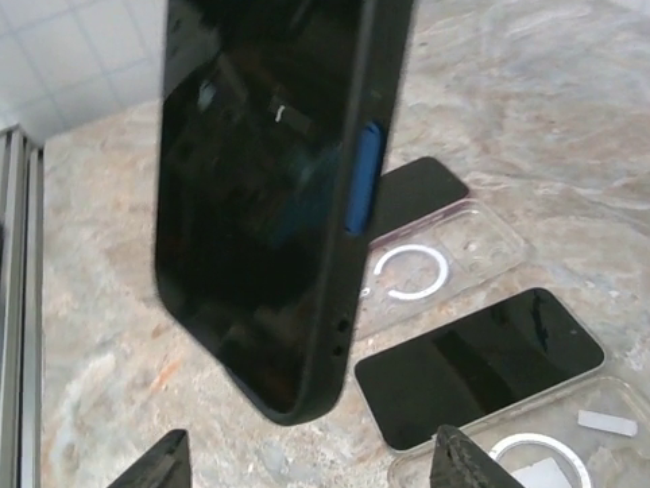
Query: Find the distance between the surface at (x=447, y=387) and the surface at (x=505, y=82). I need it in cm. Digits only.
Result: 37.3
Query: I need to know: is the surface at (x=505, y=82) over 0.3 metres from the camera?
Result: yes
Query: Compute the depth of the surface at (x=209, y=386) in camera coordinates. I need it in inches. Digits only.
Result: 14.5
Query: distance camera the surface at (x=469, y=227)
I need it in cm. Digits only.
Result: 43.2
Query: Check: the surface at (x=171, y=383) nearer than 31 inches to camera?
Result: yes
